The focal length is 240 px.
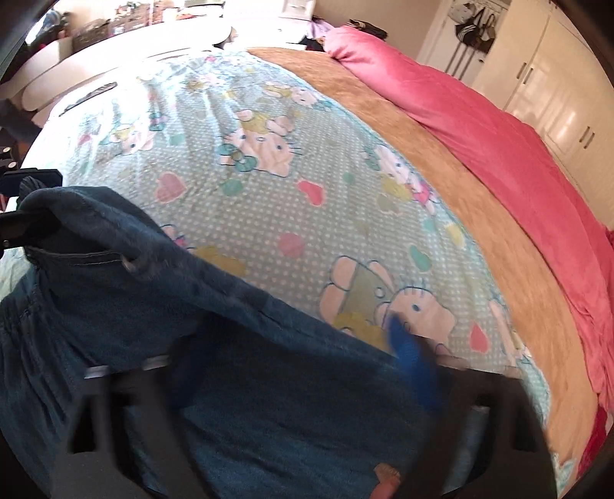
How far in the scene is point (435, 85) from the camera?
1.193 ft

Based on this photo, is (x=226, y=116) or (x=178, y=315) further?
(x=226, y=116)

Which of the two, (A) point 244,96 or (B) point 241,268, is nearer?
(B) point 241,268

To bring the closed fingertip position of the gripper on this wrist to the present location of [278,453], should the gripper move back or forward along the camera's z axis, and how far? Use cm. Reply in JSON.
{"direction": "back", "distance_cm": 3.8}

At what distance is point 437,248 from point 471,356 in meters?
0.109

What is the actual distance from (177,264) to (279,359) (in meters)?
0.076

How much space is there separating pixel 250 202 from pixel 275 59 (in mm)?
505

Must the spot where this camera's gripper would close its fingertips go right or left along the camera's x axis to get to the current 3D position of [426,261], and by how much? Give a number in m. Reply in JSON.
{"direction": "right", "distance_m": 0.109}

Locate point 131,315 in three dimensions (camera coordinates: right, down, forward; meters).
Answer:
(-0.095, 0.035, 0.100)

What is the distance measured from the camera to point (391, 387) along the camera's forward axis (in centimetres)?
11.8

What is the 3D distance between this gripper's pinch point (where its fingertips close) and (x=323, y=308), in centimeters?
2.7

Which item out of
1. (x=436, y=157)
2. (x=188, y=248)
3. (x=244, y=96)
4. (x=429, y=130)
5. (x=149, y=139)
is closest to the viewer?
(x=188, y=248)

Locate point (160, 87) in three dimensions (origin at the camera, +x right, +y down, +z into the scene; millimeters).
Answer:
(-251, -288, 277)

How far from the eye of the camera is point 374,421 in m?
0.108

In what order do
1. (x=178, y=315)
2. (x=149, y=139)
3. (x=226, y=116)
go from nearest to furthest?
(x=178, y=315) < (x=149, y=139) < (x=226, y=116)

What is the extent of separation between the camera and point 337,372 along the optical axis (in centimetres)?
11.7

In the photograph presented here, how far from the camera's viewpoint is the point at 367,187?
9.05 inches

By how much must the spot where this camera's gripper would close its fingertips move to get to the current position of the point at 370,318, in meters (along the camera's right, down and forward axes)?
(0.045, 0.009, 0.028)

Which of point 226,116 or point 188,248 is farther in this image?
point 226,116

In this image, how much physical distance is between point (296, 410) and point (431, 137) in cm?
48.3

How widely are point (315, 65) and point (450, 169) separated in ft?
1.435

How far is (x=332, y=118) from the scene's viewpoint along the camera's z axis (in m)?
0.298

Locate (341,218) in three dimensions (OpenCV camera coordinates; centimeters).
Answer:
(3.1, -2.9, 19.9)

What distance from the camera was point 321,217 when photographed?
0.639ft

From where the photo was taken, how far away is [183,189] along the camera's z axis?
0.180 meters

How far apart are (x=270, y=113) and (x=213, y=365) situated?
28.9 cm

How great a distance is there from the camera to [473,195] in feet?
0.973
